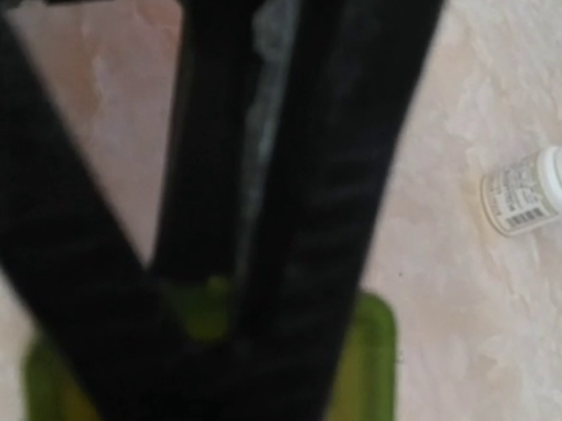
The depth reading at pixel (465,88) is 0.36 metres.
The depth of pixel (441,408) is 0.27 metres.
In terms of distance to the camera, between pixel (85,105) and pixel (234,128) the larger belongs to pixel (85,105).
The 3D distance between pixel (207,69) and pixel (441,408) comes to 0.22 metres.
